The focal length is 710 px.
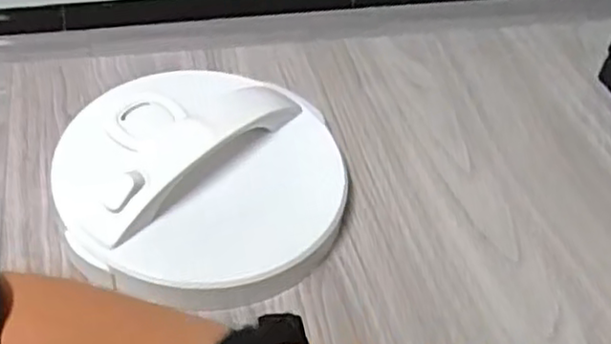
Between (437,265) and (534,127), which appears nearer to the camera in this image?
(437,265)

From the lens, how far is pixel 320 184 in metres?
0.50

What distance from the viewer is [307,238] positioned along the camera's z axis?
475 millimetres

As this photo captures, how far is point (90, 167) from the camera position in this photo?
1.470 feet

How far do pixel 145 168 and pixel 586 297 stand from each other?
0.30 metres

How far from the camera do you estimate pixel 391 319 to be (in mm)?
477

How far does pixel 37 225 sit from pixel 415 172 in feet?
0.88

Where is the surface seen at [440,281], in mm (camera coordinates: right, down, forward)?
(87, 72, 487)

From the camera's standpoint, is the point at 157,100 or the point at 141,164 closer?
the point at 141,164

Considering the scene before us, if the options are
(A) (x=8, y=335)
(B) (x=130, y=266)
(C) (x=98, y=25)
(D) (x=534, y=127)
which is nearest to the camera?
(A) (x=8, y=335)

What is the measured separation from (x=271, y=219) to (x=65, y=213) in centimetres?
13.3

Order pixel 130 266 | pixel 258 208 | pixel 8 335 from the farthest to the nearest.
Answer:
pixel 258 208 → pixel 130 266 → pixel 8 335

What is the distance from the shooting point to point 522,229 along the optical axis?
20.52 inches

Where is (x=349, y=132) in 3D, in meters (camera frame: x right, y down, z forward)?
(0.036, -0.033, 0.624)

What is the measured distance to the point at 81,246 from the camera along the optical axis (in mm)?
432

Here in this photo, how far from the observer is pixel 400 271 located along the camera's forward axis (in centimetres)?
49.1

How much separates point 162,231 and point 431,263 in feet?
0.59

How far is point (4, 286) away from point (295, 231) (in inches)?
8.11

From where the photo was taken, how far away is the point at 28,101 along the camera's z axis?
57.2cm

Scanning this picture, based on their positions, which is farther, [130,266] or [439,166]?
[439,166]

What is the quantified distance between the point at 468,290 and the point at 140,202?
0.22m

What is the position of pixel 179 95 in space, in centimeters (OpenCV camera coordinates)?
(-9.4, -5.7, 52.7)

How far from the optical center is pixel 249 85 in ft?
1.76
